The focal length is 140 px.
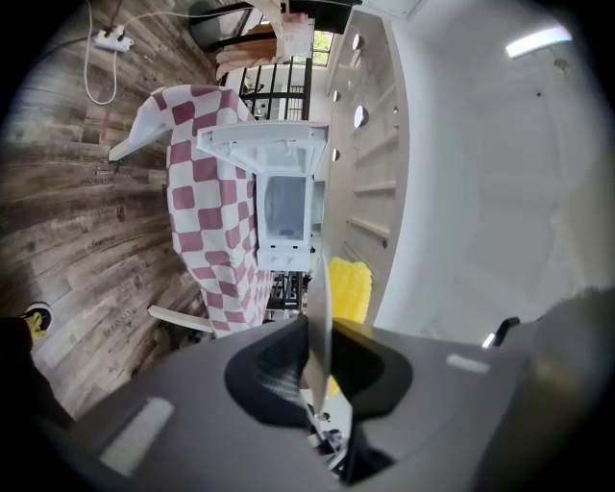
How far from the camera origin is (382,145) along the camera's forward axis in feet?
11.765

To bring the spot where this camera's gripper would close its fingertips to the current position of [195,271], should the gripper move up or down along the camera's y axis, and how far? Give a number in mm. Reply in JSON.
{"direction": "down", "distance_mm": 40}

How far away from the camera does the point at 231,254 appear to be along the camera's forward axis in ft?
1.406

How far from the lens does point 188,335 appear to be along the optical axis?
90.8 cm

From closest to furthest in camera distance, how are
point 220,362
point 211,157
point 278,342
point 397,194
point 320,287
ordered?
point 220,362, point 278,342, point 320,287, point 211,157, point 397,194

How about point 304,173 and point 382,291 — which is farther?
point 382,291

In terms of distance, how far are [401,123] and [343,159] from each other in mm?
4214

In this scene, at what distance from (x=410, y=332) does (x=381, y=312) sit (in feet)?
3.932

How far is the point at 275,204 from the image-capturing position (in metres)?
0.622

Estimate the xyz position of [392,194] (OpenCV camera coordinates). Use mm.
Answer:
(2327, -1449, 3647)

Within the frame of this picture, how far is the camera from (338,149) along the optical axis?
4.872 metres

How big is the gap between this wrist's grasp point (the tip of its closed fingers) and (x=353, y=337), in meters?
0.041

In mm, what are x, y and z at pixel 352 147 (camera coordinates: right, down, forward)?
(1633, -3817, 4874)

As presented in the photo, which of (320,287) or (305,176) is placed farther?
(305,176)

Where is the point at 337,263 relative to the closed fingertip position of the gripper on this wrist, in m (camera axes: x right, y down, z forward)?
(0.017, -0.037, 0.017)

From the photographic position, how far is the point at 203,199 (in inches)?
14.06

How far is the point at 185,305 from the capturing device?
962 mm

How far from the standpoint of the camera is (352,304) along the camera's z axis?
118 millimetres

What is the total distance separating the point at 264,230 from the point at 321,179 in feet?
17.679

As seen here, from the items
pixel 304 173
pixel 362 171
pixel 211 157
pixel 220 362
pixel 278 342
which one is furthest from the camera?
pixel 362 171

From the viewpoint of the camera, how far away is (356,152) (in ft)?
16.382

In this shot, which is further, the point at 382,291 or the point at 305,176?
the point at 382,291

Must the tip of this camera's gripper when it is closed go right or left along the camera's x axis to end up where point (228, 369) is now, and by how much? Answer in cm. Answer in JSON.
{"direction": "left", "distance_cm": 4.2}

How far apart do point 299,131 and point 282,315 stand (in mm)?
1958

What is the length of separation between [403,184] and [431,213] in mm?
589

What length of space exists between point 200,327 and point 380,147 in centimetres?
543.7

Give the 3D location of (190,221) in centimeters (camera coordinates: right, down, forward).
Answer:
(-37.2, -7.6, 37.6)
